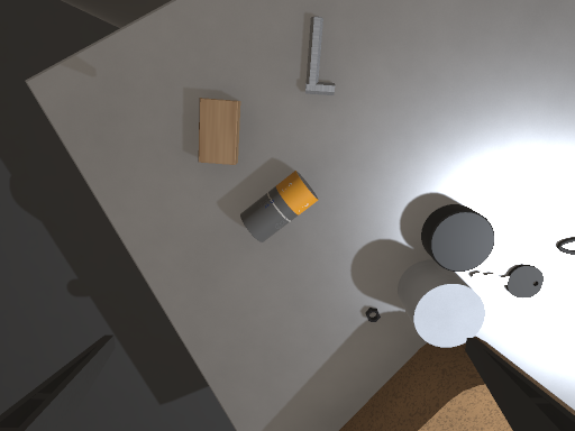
offset from gripper axis to the battery: left 0.8 centimeters, then up 0.2 centimeters
Tool tip up/down in camera frame to the block: up
fingertip-to-hex key at pixel <315, 61> lateral offset: right 1.6 centimeters
the nut vs the key at pixel <516, 280> gripper proximity: the nut
sideways and up-down gripper shift to the surface at <572, 31>: right 18.4 centimeters, then up 11.4 centimeters
the block sideways distance from gripper: left 4.7 centimeters
estimated depth of the block: 26.9 centimeters
